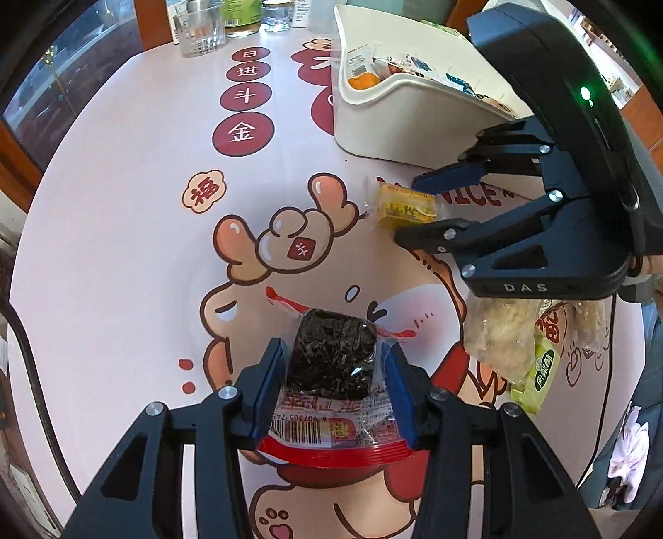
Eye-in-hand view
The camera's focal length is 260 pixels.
Prompt: What's the range from the camera to the green packet at (538, 373)? [m]
Response: About 0.141 meters

Prompt: Figure out whether point (399, 167) or point (173, 294) is nearer the camera.
Response: Point (173, 294)

Prompt: Please tell me the depth of the white bin at (397, 120) as seen from the camera. [m]
Response: About 0.144 meters

Prompt: I'd like the distance from the camera to the pale crumbly snack bag at (502, 331). [m]
Response: About 0.129 meters

Prompt: Tell me how far into the scene point (346, 246) sits, measured from the camera. [m]
Response: About 0.164 meters

Prompt: Estimate the camera's range to point (370, 134). [m]
Response: About 0.160 meters

Prompt: How far away does point (257, 74) sit from the point where this was shot? [m]
Response: About 0.218 meters

